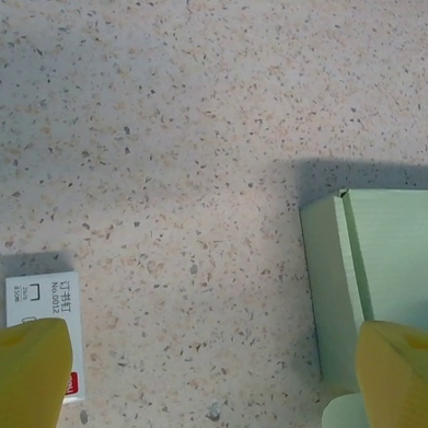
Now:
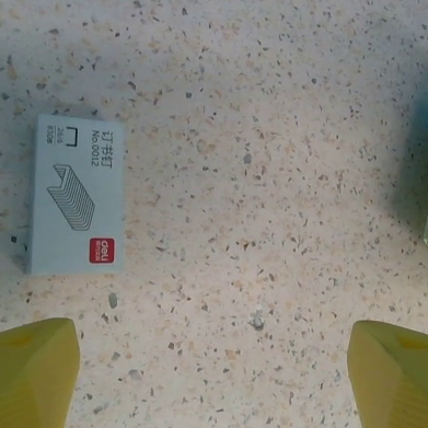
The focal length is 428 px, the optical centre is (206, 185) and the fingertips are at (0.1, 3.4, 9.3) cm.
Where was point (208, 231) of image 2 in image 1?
[163, 341]
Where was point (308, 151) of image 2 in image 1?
[249, 251]
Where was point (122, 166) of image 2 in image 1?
[79, 307]
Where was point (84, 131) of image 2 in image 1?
[45, 285]
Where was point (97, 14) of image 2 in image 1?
[52, 171]
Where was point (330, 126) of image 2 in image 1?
[268, 223]
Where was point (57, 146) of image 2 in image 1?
[23, 302]
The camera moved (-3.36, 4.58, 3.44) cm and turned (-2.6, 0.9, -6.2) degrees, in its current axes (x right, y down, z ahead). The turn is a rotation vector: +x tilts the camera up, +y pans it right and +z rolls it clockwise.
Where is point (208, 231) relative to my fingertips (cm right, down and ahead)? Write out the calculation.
Match in image 1: (163, 341)
Lens distortion: small
Corrected for the turn = (163, 341) rotated by (2.6, -0.9, 6.2) degrees = (142, 314)
Disparity in y = 314 - 231 = 83 px
Pixels from centre = 314 - 185 = 129 px
Depth = (focal length × move down - pixels from centre × move ahead) / disparity = (428 × 4.58 - 129 × 3.44) / 83 = (1960.24 - 443.76) / 83 = 1516.48 / 83 = 18.3 cm
Right of the camera = (x - centre x) × depth / focal length = (208 - 206) × 18.3 / 428 = 0.1 cm
Down from the camera = (y - centre y) × depth / focal length = (231 - 185) × 18.3 / 428 = 2.0 cm
From the fingertips = (right, down, depth) - fingertips = (0.1, 2.0, 18.3) - (0.1, 3.4, 9.3) = (0.0, -1.4, 9.0) cm
Between the fingers? no
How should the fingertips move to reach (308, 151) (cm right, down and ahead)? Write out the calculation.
Match in image 1: (249, 251)
Lens distortion: small
Corrected for the turn = (249, 251) rotated by (2.6, -0.9, 6.2) degrees = (236, 235)
Disparity in y = 235 - 151 = 84 px
Pixels from centre = 235 - 185 = 50 px
Depth = (focal length × move down - pixels from centre × move ahead) / disparity = (428 × 4.58 - 50 × 3.44) / 84 = (1960.24 - 172) / 84 = 1788.24 / 84 = 21.3 cm
Right of the camera = (x - centre x) × depth / focal length = (308 - 206) × 21.3 / 428 = 5.1 cm
Down from the camera = (y - centre y) × depth / focal length = (151 - 185) × 21.3 / 428 = -1.7 cm
From the fingertips = (right, down, depth) - fingertips = (5.1, -1.7, 21.3) - (0.1, 3.4, 9.3) = (5.0, -5.1, 12.0) cm
Between the fingers? no
